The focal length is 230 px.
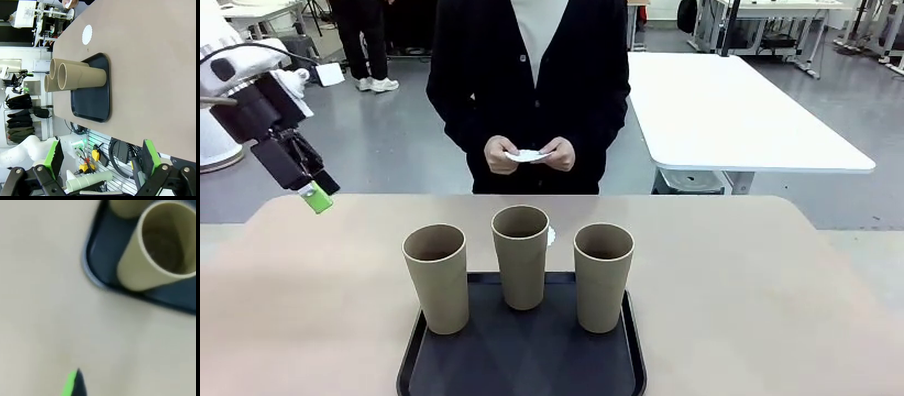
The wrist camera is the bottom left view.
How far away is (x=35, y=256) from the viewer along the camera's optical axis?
0.357m

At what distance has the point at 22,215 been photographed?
360 mm

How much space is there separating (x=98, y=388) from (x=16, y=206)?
33.4 centimetres

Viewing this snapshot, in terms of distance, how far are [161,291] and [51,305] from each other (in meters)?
0.183

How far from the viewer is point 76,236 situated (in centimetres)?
36.8

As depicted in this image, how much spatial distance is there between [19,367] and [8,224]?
0.235 metres

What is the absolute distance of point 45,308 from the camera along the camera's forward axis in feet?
1.149

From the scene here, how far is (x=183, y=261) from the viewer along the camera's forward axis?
0.958ft

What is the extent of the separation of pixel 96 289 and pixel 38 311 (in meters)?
0.097

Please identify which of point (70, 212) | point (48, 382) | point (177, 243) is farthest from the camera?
point (70, 212)

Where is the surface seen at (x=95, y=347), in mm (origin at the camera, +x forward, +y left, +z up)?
(352, 5, -77)

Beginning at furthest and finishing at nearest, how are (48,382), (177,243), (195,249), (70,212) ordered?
1. (70,212)
2. (48,382)
3. (177,243)
4. (195,249)

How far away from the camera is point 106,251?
1.211 feet

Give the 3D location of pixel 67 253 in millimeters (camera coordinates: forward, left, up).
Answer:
(363, 51, 71)

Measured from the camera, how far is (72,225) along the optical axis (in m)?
0.369

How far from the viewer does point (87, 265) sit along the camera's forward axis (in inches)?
13.89

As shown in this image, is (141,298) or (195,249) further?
(141,298)

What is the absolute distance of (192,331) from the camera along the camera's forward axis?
373 millimetres

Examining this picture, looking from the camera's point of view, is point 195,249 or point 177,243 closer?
point 195,249

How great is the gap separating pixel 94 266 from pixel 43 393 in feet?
0.717

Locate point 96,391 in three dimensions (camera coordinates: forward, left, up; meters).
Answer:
(0.343, 0.006, -0.150)

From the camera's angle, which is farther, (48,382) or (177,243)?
(48,382)

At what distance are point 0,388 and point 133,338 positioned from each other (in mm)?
234
